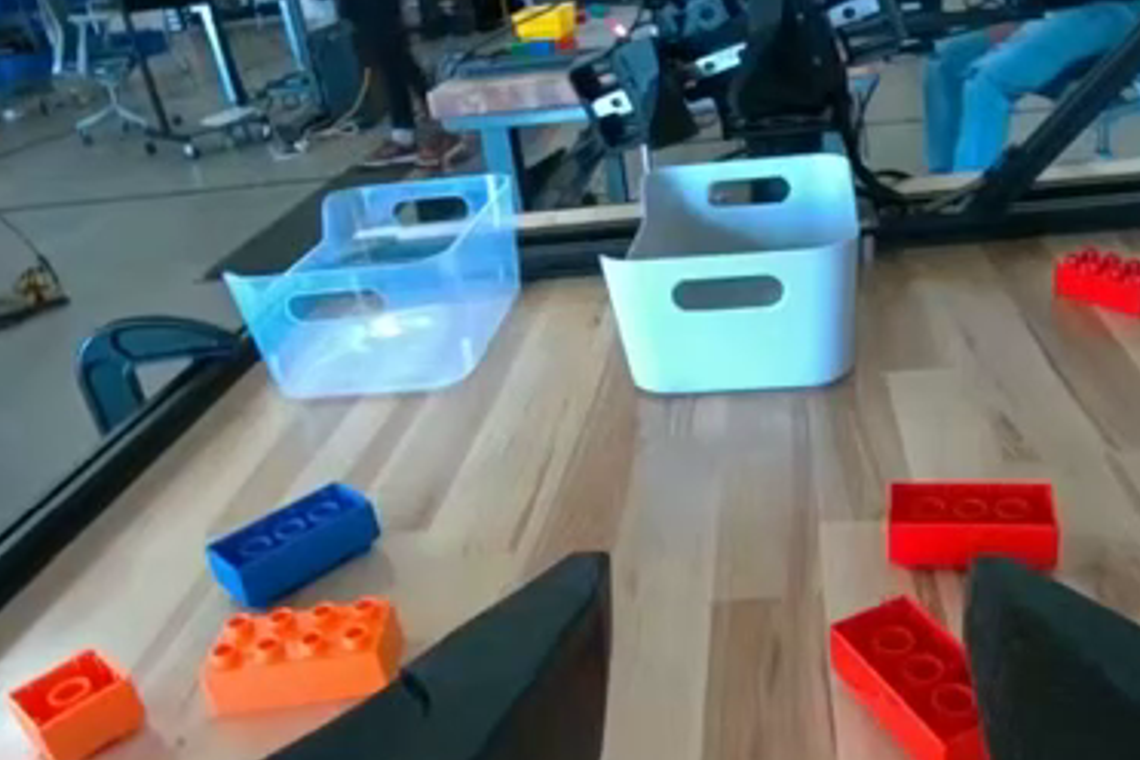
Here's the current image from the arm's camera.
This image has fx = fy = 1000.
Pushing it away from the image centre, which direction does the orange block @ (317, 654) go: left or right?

left

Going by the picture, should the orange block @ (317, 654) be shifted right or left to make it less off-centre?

right

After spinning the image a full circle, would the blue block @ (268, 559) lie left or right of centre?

left

